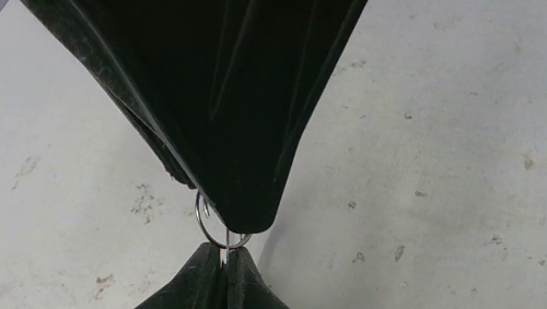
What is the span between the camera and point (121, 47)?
85mm

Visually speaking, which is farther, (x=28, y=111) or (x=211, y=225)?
(x=28, y=111)

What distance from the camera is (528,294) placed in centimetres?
25.8

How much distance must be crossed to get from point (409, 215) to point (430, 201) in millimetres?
16

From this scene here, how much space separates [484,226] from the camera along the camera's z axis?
285 mm

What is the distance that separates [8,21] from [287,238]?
483mm

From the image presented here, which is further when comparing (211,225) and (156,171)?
(156,171)

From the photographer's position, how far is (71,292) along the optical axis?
33.6 cm

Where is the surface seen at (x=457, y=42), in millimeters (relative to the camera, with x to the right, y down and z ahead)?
(135, -82, 367)

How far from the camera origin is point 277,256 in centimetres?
30.9

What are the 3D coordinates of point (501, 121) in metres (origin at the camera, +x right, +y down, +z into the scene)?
(0.148, -0.020, 0.320)

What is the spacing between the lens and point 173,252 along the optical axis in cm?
33.2

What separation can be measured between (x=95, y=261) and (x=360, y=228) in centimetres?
19.8

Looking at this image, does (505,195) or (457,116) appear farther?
(457,116)

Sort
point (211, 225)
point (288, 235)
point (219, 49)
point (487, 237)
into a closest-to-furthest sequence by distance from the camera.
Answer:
point (219, 49) → point (487, 237) → point (288, 235) → point (211, 225)

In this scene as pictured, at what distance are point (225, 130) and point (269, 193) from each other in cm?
2.3

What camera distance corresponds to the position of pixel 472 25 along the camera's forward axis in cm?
37.1

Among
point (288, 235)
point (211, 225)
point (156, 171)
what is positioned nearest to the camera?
point (288, 235)

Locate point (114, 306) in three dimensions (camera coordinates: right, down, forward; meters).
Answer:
(-0.113, 0.108, 0.321)

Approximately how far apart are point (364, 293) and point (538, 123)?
156mm

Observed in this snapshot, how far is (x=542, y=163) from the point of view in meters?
0.297

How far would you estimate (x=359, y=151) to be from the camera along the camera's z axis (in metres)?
0.337

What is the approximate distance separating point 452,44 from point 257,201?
29.7 centimetres
